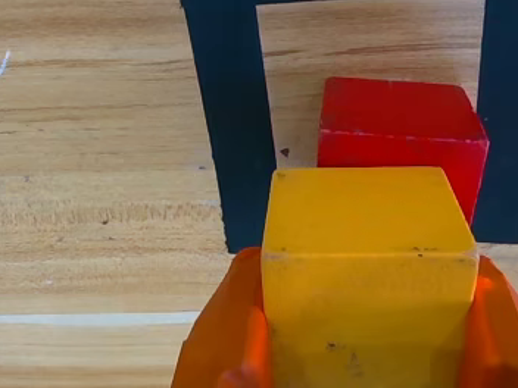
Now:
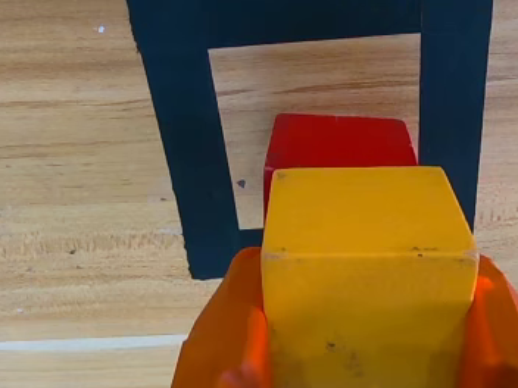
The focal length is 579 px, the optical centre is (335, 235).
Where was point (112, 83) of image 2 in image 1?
[153, 41]
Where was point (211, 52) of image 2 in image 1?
[259, 8]
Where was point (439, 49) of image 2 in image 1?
[504, 8]
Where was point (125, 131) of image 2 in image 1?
[165, 94]
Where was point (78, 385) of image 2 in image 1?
[107, 362]
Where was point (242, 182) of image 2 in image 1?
[285, 151]
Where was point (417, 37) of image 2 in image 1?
out of view
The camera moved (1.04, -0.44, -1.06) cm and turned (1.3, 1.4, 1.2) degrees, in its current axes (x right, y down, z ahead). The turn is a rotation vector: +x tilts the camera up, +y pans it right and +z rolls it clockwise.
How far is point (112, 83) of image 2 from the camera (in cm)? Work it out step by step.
Match in image 1: (153, 41)
Lens distortion: small
Without the rotation = (153, 41) rotated by (-1.3, -1.4, -1.2) degrees = (135, 58)
Parallax in y = 58 − 83 = -25 px
Pixels from centre = 58 − 235 = -177 px
Depth = (focal length × move down − pixels from centre × move ahead) / parallax = (579 × (-0.44) − (-177) × (-1.06)) / (-25) = (-254.76 − 187.62) / (-25) = -442.38 / (-25) = 17.7 cm
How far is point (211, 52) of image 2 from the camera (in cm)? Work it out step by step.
Match in image 1: (259, 8)
Lens distortion: small
Without the rotation = (259, 8) rotated by (-1.3, -1.4, -1.2) degrees = (241, 24)
Parallax in x = 241 − 211 = 30 px
Pixels from centre = 241 − 335 = -94 px
Depth = (focal length × move right − pixels from centre × move ahead) / parallax = (579 × 1.04 − (-94) × (-1.06)) / 30 = (602.16 − 99.64) / 30 = 502.52 / 30 = 16.8 cm
